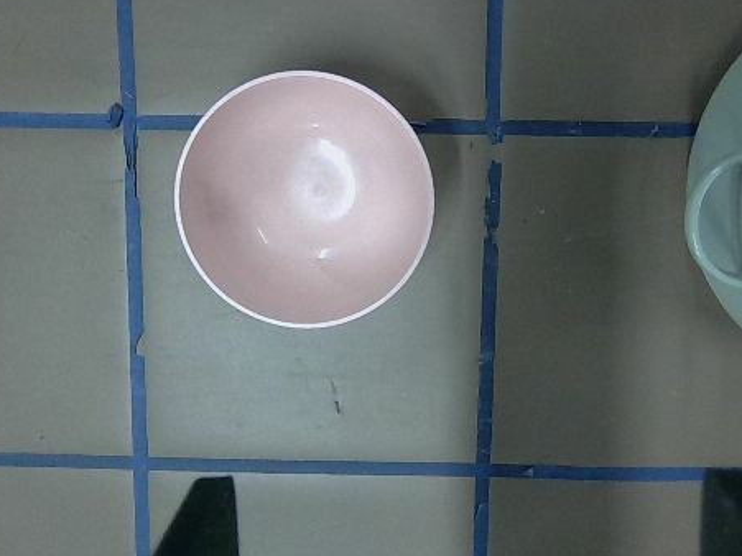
(1) How far must the arm move sideways so the gripper is aligned with the pink bowl at <303, 193>?
Solution: Left: 3.2 inches
(2) After a 25 inches push forward along its pointing axis, is the end effector still shy of the pink bowl at <303, 193>? Reply YES or NO.
Solution: NO
